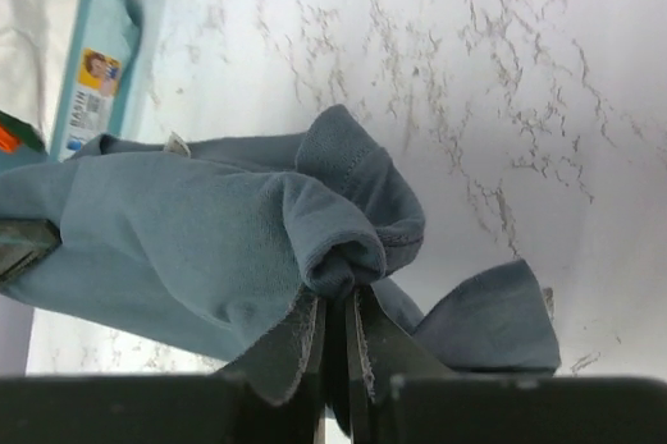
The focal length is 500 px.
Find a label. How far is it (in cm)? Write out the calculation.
Pixel: (97, 76)
Opposite edges: (71, 103), (111, 113)
Span in pixels = √((111 - 71)² + (113 - 103)²) = 41 px
Real span ≈ 4.5 cm
Distance from the camera = focal length × real span / span in pixels = 500 × 4.5 / 41 = 54.9 cm
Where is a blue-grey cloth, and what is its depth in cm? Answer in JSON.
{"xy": [186, 252], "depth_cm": 17.5}
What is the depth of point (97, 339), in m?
0.60
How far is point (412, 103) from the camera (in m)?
0.36
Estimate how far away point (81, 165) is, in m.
0.24
